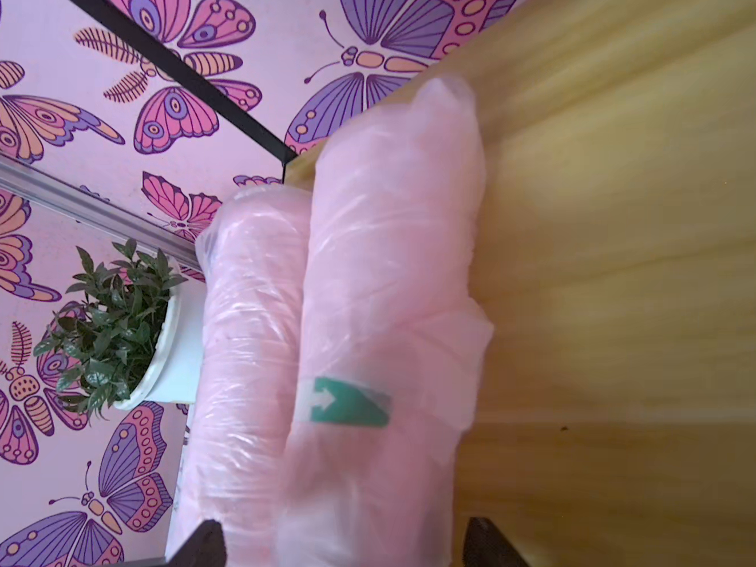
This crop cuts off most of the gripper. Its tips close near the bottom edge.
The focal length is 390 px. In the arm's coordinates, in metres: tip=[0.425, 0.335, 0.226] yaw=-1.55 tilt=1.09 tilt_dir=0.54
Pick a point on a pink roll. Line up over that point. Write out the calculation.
Pink roll: pixel (250, 249)
Where the gripper would land: (427, 536)
Offset right in the image ~ -0.040 m
Offset up in the image ~ 0.094 m
Image right, in the arm's axes = (cos(yaw), sin(yaw)) = (cos(-1.55), sin(-1.55)) = (0.021, -1.000)
Image up, in the arm's axes = (-sin(yaw), cos(yaw)) = (1.000, 0.021)
Move = offset right * image right + offset up * image up = -0.040 * (0.021, -1.000) + 0.094 * (1.000, 0.021) = (0.093, 0.042) m
Goal = tip + move = (0.425, 0.335) + (0.093, 0.042) = (0.518, 0.377) m
Distance to move = sqrt(0.093**2 + 0.042**2) = 0.102 m
Lined up to begin with (within 0.02 m)? 0.102 >= 0.02, so no
